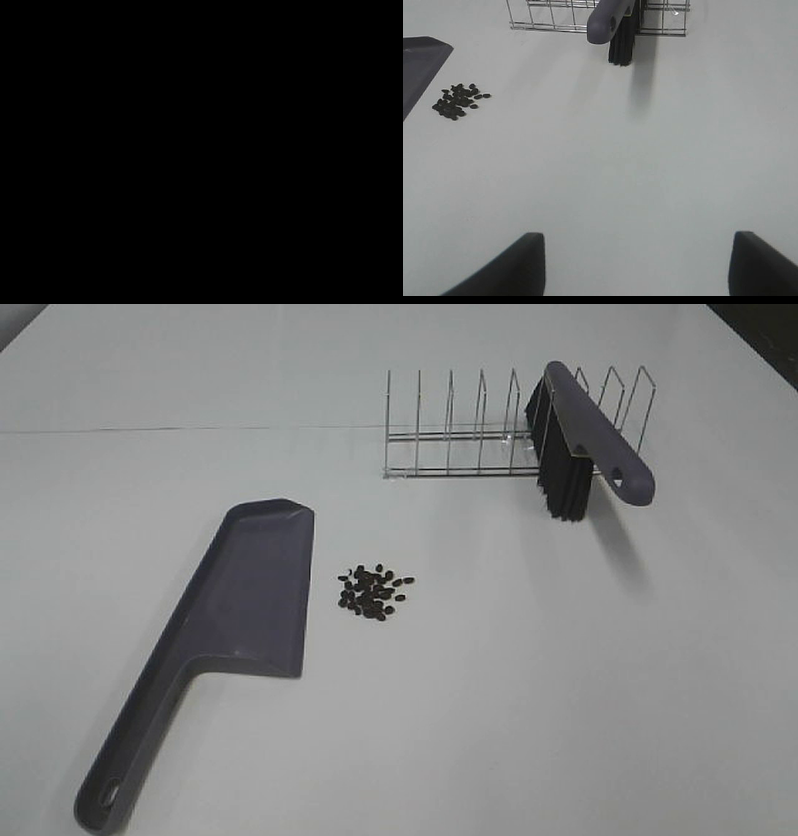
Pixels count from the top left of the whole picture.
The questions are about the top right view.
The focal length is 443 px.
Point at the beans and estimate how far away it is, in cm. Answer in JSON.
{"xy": [458, 101], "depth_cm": 47.3}
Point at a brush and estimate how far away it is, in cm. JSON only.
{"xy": [615, 22], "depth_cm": 40.1}
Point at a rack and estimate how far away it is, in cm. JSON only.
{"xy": [550, 15], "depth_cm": 58.8}
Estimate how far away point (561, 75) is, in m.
0.505
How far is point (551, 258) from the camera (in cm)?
36.5
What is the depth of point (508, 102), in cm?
47.7
